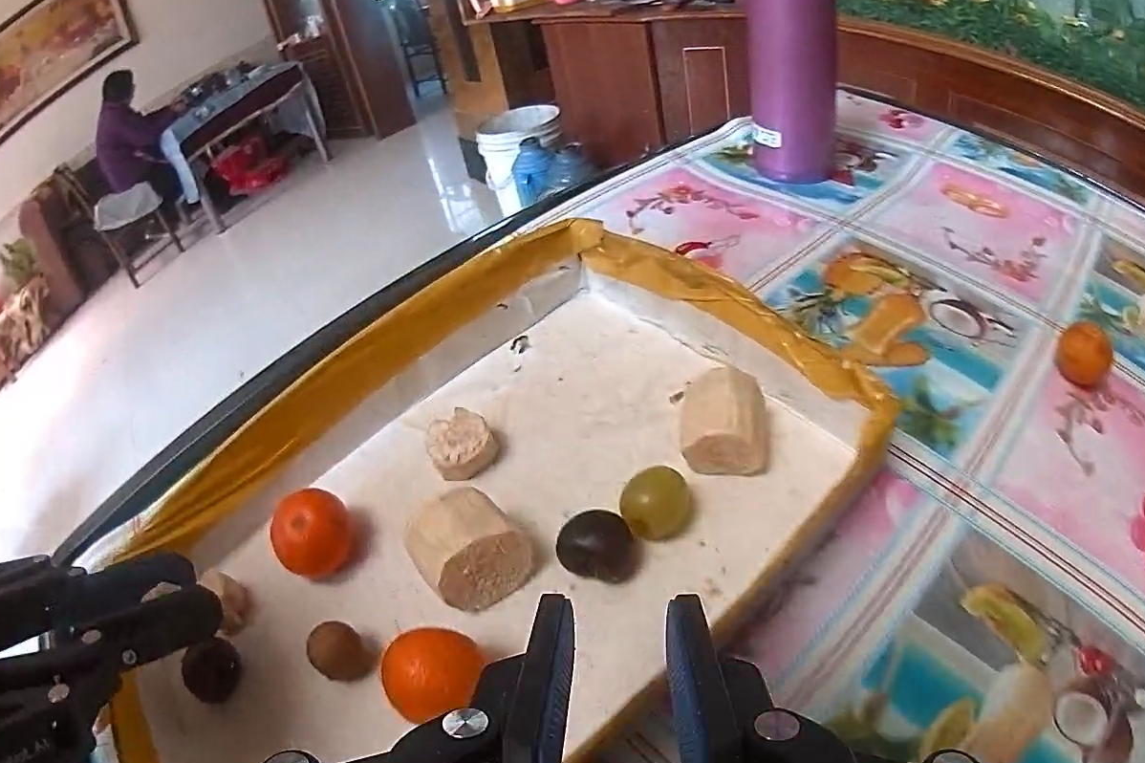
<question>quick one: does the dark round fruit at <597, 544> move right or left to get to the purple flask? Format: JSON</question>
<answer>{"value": "right"}</answer>
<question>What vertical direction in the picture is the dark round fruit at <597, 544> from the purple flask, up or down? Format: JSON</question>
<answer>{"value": "down"}</answer>
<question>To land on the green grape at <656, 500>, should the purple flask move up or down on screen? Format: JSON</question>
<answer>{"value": "down"}</answer>
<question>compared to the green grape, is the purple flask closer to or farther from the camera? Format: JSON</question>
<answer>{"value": "farther"}</answer>
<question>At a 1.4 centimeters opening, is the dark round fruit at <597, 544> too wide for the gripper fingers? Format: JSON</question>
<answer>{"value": true}</answer>
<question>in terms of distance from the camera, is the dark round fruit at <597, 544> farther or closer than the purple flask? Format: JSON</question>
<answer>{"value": "closer"}</answer>
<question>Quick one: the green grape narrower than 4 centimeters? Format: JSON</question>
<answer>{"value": true}</answer>
